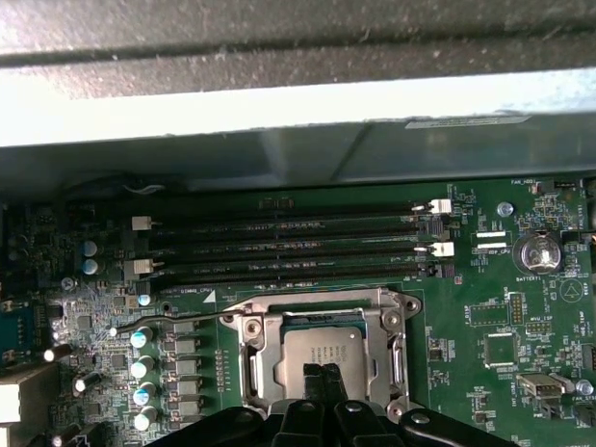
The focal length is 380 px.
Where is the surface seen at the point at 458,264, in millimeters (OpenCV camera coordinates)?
(83, 21, 197)

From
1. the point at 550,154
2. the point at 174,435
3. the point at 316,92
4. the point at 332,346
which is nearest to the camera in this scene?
the point at 316,92

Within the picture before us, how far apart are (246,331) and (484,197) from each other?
140 mm

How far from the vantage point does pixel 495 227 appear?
0.198 m

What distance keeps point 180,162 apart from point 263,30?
10.7 centimetres

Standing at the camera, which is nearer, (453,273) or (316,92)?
(316,92)

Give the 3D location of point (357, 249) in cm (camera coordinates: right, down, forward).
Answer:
(3.0, 1.3, 19.4)

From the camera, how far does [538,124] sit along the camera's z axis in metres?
0.108

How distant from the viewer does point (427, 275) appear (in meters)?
0.181

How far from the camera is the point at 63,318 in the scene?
19.4 cm

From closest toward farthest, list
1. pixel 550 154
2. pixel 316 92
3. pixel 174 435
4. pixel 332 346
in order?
pixel 316 92 < pixel 174 435 < pixel 550 154 < pixel 332 346

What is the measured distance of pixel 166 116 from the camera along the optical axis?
4.8cm

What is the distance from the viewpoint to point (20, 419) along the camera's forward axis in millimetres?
165

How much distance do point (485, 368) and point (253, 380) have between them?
0.119 m

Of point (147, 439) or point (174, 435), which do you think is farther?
point (147, 439)

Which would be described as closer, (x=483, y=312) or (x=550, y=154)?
(x=550, y=154)

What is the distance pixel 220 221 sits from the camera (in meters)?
0.195

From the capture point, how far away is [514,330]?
0.196m

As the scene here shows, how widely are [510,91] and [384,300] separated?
15.5cm

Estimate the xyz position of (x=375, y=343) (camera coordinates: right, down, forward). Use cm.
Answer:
(3.8, 5.9, 18.7)

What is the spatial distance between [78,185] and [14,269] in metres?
0.071

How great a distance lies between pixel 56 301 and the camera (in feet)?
0.636

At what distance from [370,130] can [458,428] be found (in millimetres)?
82
